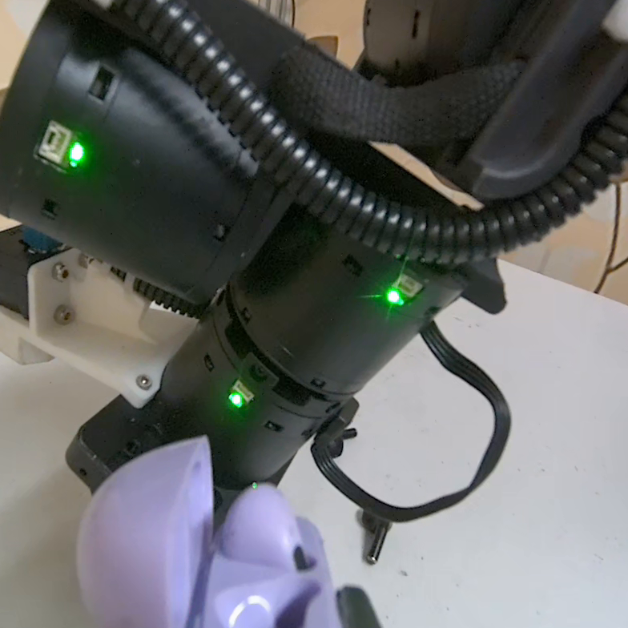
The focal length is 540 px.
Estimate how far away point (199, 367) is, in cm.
17.0
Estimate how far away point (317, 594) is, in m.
0.078
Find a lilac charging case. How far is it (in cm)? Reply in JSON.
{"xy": [237, 621], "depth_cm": 7.2}
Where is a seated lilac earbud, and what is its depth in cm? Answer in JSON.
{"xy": [264, 508], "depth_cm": 9.2}
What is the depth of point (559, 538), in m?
0.311
